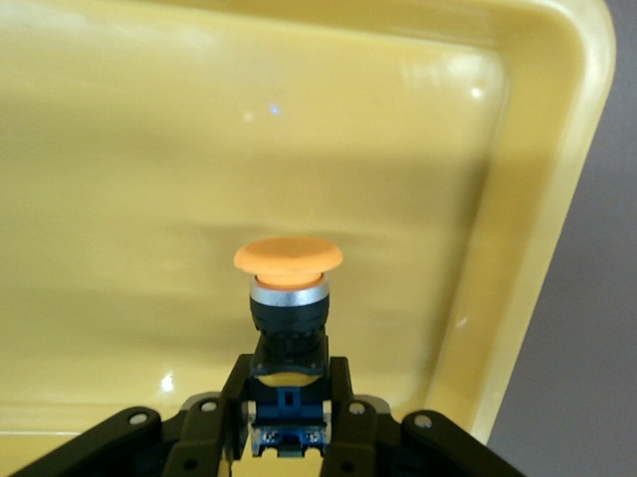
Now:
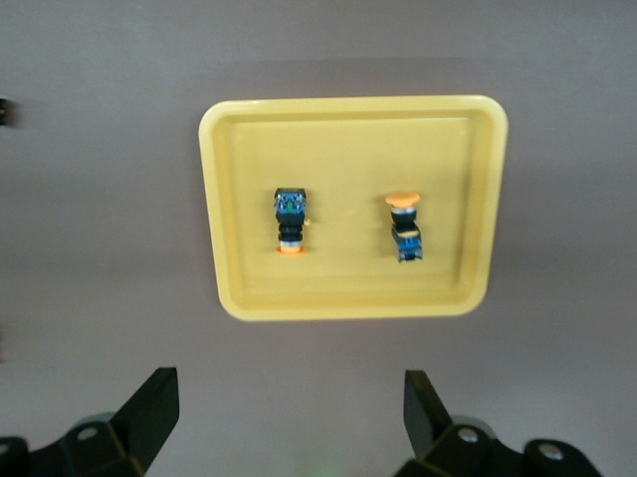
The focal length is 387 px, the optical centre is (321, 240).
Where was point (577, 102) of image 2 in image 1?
out of view
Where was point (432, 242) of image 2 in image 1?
[367, 352]
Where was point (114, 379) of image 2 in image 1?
out of view
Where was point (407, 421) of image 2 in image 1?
on the gripper
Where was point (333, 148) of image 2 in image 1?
[117, 93]
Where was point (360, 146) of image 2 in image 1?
[195, 98]
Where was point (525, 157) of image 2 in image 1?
[606, 182]
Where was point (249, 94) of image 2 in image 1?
out of view
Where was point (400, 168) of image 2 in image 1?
[303, 172]
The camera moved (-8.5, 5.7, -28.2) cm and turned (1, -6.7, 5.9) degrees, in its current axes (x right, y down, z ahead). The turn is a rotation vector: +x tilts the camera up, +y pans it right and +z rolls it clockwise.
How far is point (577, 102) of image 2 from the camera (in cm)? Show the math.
Match in image 1: out of view, so can't triangulate
Estimated depth ≈ 43.0 cm
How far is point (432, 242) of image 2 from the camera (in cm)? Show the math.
Match in image 1: (367, 352)
Lens distortion: small
Without the rotation = (367, 352) rotated by (-1, 6.7, -5.9) degrees = (426, 354)
Shift in y = 354 - 242 = 112 px
Pixels from centre = 354 - 240 = 114 px
Depth = (focal length × move down - pixels from centre × move ahead) / shift = (387 × 5.7 - 114 × (-28.2)) / 112 = (2205.9 - (-3214.8)) / 112 = 5420.7 / 112 = 48.4 cm
